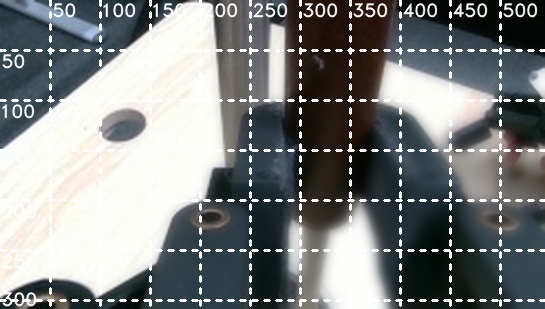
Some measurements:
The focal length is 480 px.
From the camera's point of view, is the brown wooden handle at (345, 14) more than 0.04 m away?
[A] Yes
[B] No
A
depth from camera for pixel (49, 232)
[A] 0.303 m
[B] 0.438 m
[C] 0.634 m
B
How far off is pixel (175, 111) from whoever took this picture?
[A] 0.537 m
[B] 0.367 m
A
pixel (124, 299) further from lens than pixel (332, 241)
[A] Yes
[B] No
B
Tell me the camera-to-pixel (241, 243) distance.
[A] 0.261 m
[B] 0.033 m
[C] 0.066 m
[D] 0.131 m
C
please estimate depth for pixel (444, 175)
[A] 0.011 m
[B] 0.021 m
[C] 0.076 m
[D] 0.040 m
C
